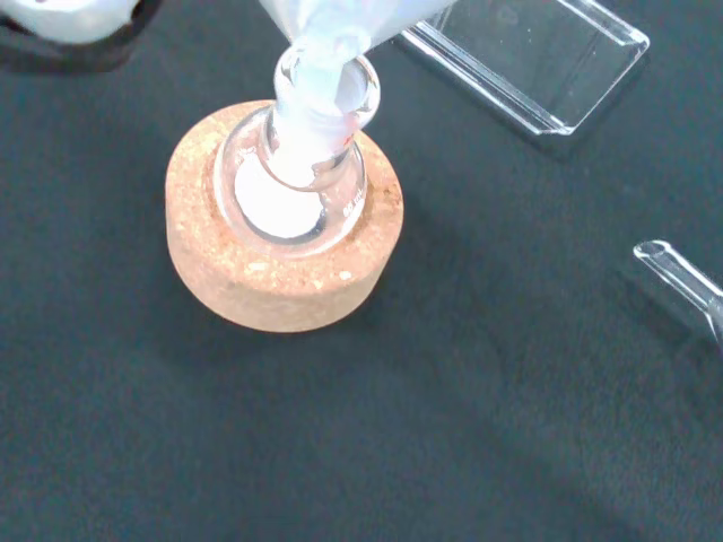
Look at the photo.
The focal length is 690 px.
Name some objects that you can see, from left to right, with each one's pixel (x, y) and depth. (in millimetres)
1. round cork stand: [246, 287], 211 mm
2. clear glass flask: [289, 180], 215 mm
3. clear rectangular plastic tray: [547, 64], 337 mm
4. translucent plastic funnel: [672, 268], 279 mm

